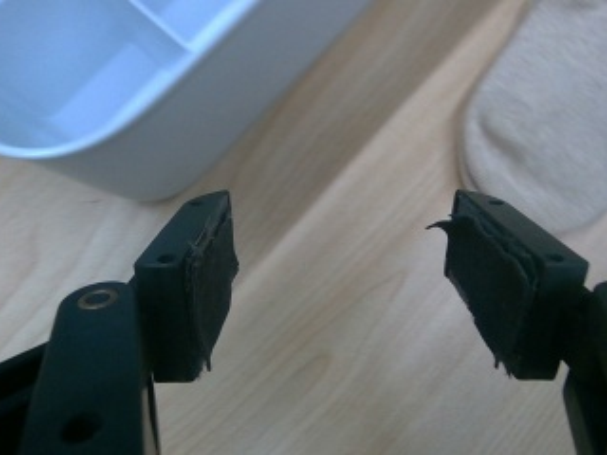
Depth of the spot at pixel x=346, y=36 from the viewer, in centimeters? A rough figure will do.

19 centimeters

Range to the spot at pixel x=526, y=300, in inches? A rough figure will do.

3 inches

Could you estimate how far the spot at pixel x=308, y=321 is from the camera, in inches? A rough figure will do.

7 inches

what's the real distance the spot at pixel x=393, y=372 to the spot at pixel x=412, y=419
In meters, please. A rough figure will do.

0.02 meters

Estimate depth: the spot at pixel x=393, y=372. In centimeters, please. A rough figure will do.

17 centimeters

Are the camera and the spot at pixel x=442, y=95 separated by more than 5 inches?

yep

